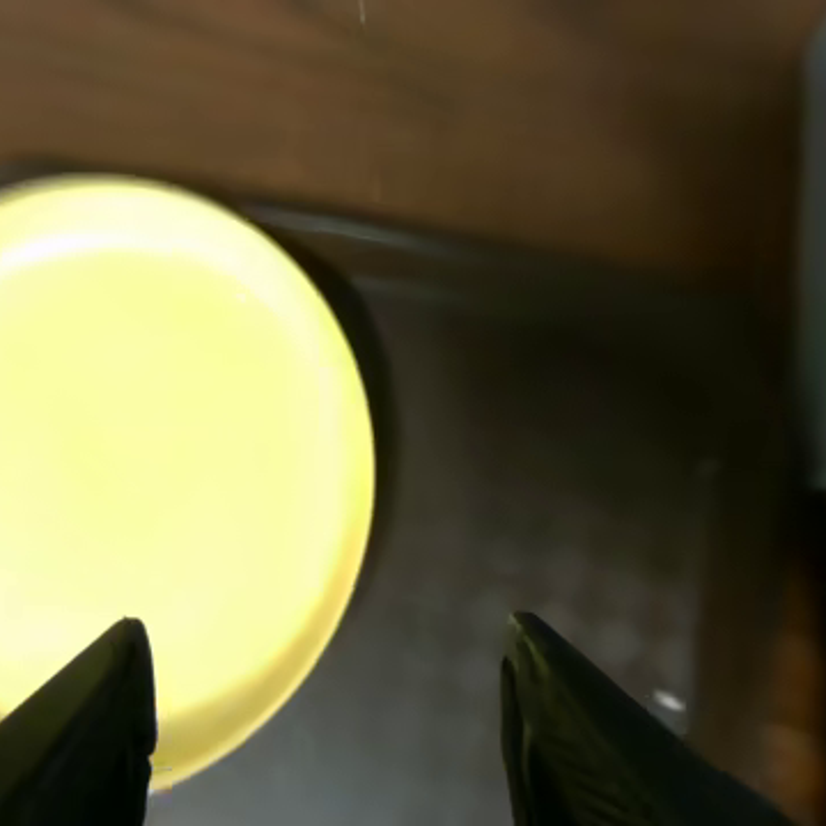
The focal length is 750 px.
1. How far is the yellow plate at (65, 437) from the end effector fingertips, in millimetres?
172
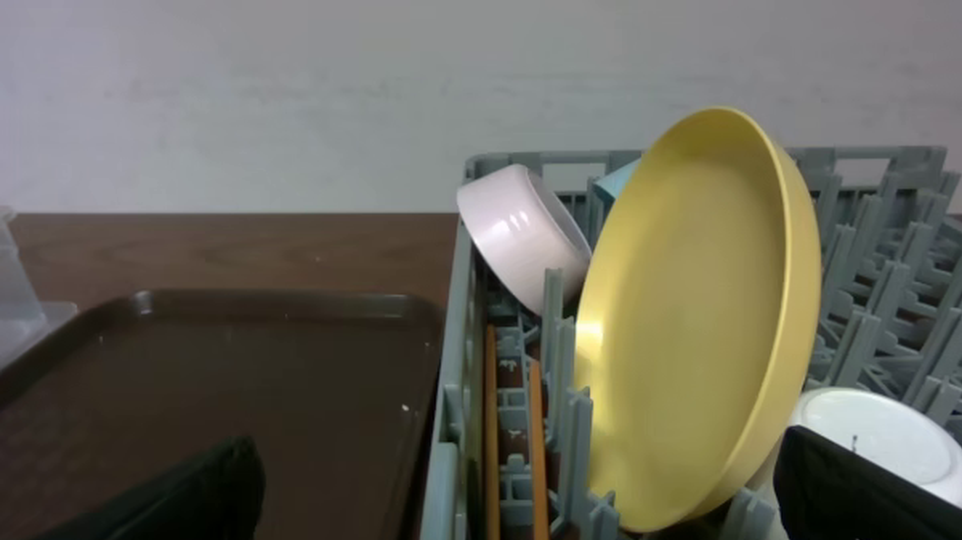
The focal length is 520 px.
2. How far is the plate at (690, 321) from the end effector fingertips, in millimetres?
184
